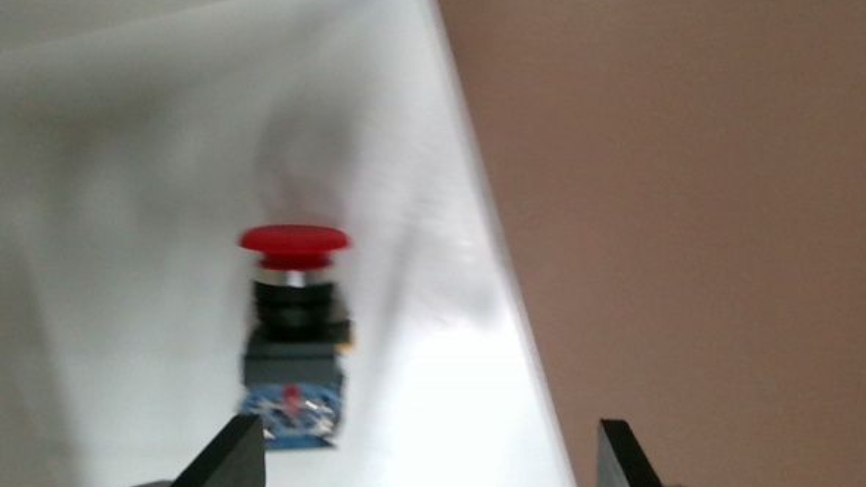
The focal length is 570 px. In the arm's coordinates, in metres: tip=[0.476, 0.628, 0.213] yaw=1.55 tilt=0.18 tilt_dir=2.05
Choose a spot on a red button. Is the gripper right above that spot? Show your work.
Red button: at (294, 329)
Spot straight below the gripper: (416, 359)
Gap right in the picture ≈ -0.048 m
Gap up in the picture ≈ 0.019 m
Picture right, in the arm's axes = (cos(yaw), sin(yaw)) = (cos(1.55), sin(1.55)) = (0.021, 1.000)
Picture up, in the arm's axes = (-sin(yaw), cos(yaw)) = (-1.000, 0.021)
Move = gap right × picture right + gap up × picture up = -0.048 × (0.021, 1.000) + 0.019 × (-1.000, 0.021) = (-0.020, -0.048) m
Goal = tip + move = (0.476, 0.628) + (-0.020, -0.048) = (0.456, 0.580) m
Length of the move = √((-0.020)² + (-0.048)²) = 0.052 m
Lined up (within 0.02 m)? 0.052 ≥ 0.02, so no
